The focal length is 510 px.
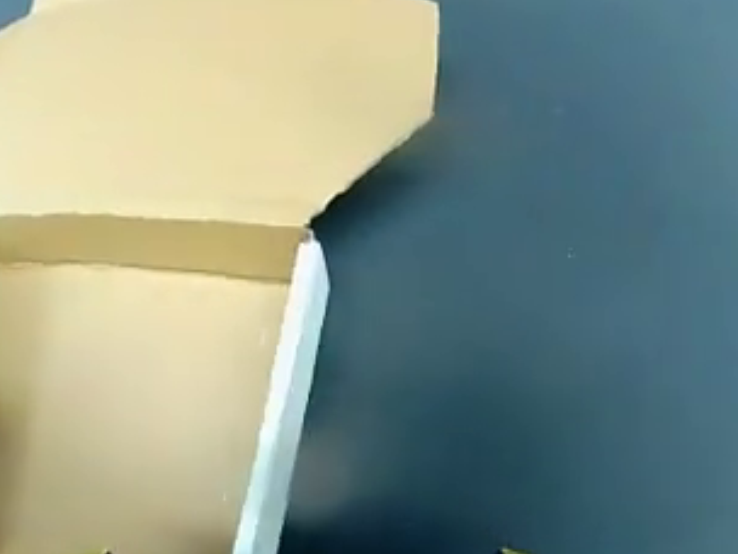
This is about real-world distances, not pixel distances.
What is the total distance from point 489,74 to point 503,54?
0.055 ft

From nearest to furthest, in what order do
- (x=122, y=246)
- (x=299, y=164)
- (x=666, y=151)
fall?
(x=299, y=164) → (x=122, y=246) → (x=666, y=151)

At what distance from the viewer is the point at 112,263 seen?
19.2 centimetres

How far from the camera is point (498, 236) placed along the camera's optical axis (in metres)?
0.187

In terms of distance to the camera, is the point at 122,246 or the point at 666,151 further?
the point at 666,151

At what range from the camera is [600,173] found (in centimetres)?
19.5

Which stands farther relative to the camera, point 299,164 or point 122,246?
point 122,246

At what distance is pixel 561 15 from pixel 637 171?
3.93 inches

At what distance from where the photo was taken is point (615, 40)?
0.738 ft

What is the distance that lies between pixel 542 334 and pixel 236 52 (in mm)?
150

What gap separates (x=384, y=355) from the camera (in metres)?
0.173

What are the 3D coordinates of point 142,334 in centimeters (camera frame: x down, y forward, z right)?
(2.0, 18.1, -8.7)

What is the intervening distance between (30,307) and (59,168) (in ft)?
0.225

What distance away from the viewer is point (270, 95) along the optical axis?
165 millimetres

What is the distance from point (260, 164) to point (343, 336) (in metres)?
0.065

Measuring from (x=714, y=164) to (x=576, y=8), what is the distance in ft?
0.354

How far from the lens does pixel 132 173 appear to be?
16.1 cm

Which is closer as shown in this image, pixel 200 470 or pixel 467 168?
pixel 200 470

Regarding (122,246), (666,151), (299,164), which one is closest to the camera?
(299,164)

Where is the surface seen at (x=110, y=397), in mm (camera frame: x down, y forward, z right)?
(43, 173, -99)

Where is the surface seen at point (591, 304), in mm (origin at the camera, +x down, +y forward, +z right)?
(7, 175, 81)

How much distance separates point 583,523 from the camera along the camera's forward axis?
14.7 cm

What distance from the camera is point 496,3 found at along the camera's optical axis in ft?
0.776
